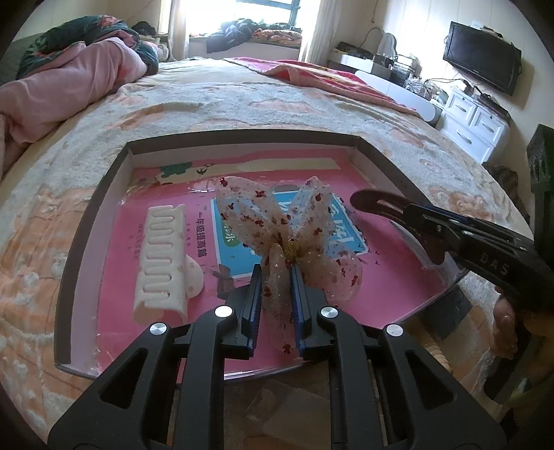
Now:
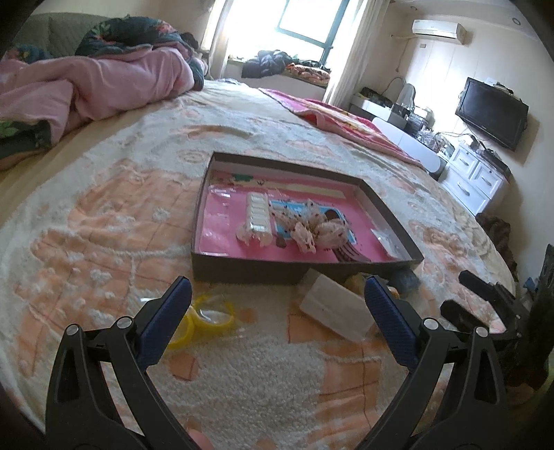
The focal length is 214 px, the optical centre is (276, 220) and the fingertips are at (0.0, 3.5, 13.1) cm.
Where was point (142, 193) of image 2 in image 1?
[49, 232]
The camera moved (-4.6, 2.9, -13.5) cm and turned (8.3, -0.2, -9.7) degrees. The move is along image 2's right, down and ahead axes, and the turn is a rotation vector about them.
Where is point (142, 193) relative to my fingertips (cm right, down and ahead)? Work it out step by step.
Match in image 1: (49, 232)
Lens distortion: too large to triangulate
Estimated depth: about 25.7 cm
Right of the camera: about -18.9 cm
Down from the camera: about -3.8 cm
Offset = (right, down, depth) - fingertips = (-18.9, -3.8, 25.7) - (0.0, 3.5, 13.1) = (-18.9, -7.3, 12.6) cm
Between the fingers? no
